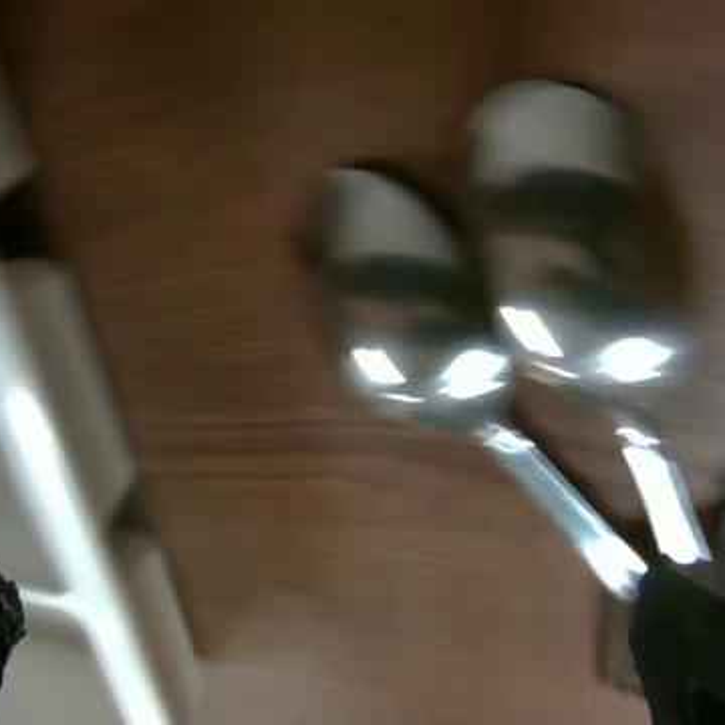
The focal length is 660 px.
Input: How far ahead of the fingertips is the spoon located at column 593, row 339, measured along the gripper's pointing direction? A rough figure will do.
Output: Around 5 cm forward.
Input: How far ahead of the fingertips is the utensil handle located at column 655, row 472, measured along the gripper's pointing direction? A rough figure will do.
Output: Around 6 cm forward.
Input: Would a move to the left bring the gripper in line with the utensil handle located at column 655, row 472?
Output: No
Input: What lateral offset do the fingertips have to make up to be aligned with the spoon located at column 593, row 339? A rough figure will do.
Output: That's 6 cm to the right.
